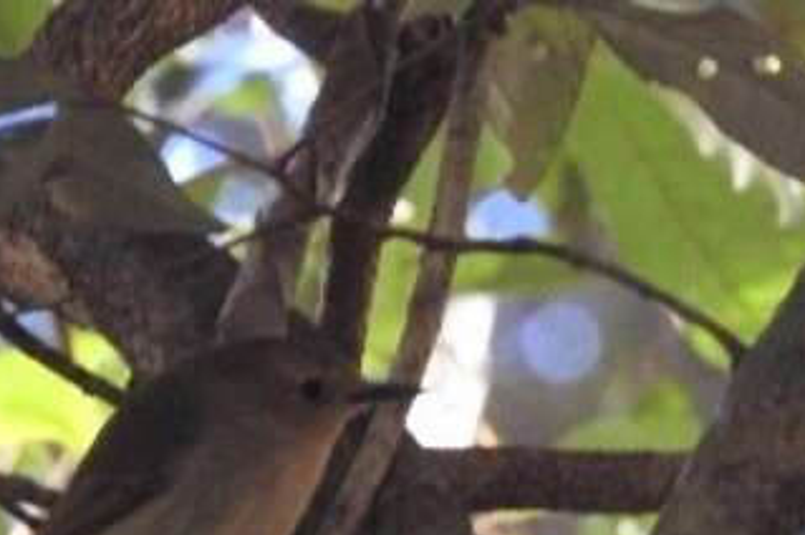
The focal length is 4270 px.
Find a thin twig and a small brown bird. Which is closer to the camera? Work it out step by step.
Thin twig: pixel (437, 238), depth ≈ 72.2 cm
Small brown bird: pixel (172, 511), depth ≈ 84.2 cm
Depths: 72.2 < 84.2
Answer: thin twig
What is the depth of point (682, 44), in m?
0.70
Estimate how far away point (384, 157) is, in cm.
77.7
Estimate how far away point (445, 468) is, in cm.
72.9
